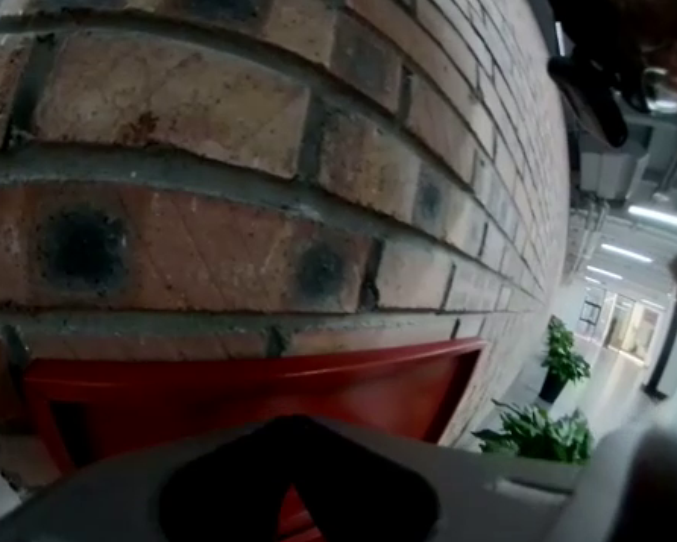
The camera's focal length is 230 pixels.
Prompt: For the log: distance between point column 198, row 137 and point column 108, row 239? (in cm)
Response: 5.3 centimeters

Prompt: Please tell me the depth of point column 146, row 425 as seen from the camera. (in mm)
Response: 81 millimeters

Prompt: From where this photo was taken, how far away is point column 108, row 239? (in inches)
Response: 2.3 inches

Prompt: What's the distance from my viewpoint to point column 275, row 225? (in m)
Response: 0.104 meters

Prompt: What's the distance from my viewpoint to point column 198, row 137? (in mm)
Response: 75 millimeters

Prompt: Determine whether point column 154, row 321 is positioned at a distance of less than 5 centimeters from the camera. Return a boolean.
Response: False

